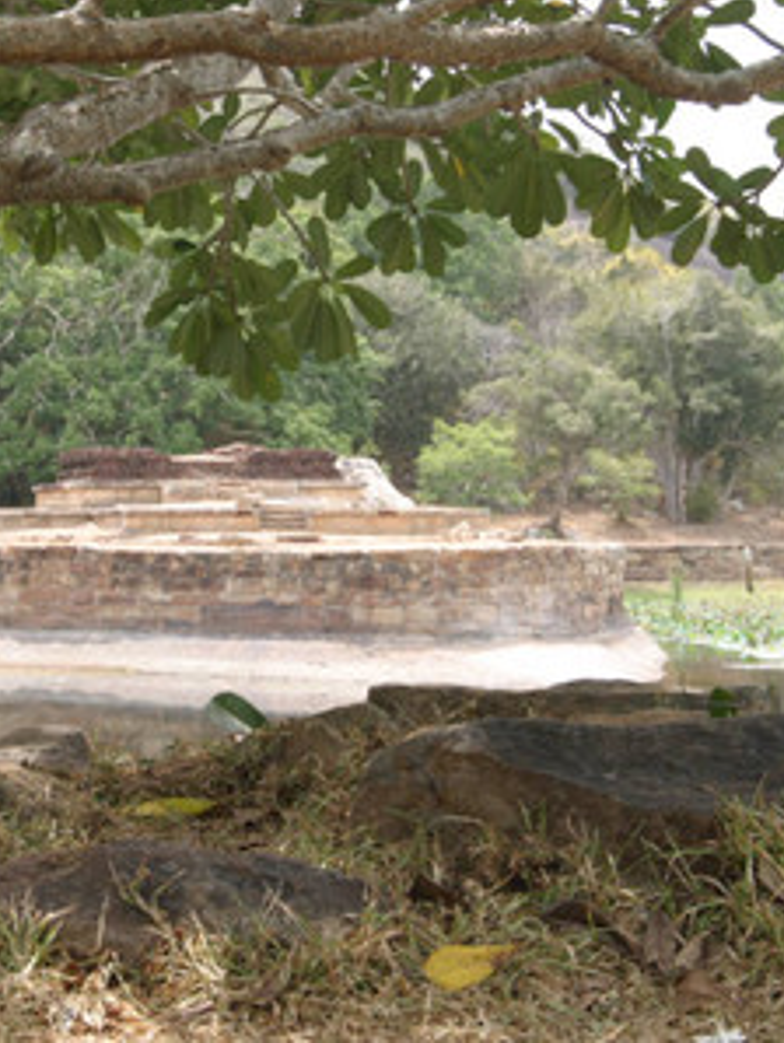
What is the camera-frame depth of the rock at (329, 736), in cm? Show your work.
Edge pixels: (260, 750), (394, 720)
Physical span across the line of sight ≈ 29.4 cm
Apparent span = √((394 - 260)² + (750 - 720)²) = 137 px
Focal length ≈ 1320 px
Distance from the camera = focal length × physical span / apparent span = 1320 × 29.4 / 137 = 283.3 cm
